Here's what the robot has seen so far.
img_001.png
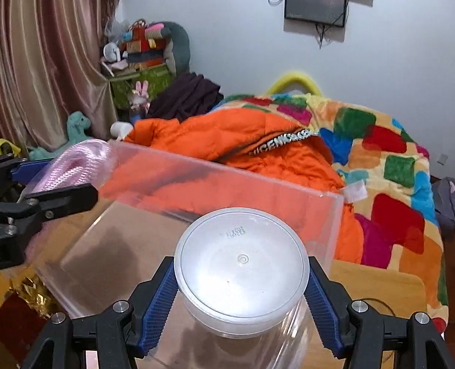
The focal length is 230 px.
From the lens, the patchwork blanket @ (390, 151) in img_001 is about 54.9 cm away.
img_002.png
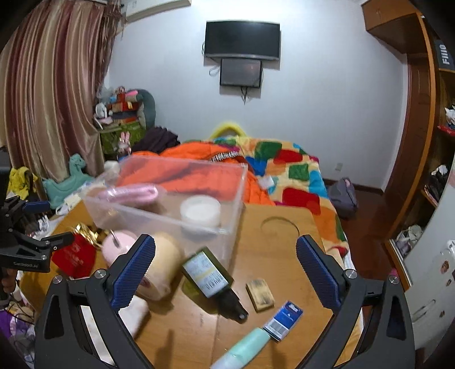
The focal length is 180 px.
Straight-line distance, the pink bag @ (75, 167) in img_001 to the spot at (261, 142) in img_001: 25.9 cm.
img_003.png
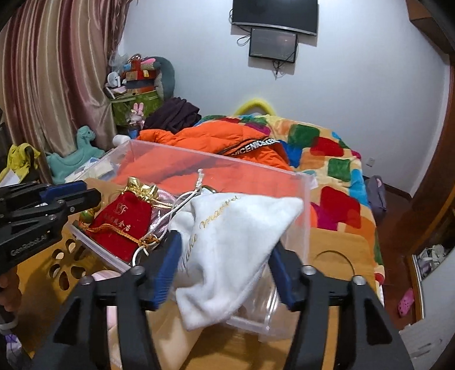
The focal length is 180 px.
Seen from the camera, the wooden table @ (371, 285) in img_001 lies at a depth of 17.5 cm.
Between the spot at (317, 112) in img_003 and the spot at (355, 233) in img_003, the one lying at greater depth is the spot at (317, 112) in img_003.
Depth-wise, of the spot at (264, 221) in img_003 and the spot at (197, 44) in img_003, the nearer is the spot at (264, 221) in img_003.
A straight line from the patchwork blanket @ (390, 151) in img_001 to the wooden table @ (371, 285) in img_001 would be 54.4 cm long.
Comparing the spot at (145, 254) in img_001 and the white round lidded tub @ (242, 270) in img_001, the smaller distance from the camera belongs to the white round lidded tub @ (242, 270) in img_001.
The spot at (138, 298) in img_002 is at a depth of 14.7 cm.
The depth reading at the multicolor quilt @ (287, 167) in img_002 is 77.7 cm.
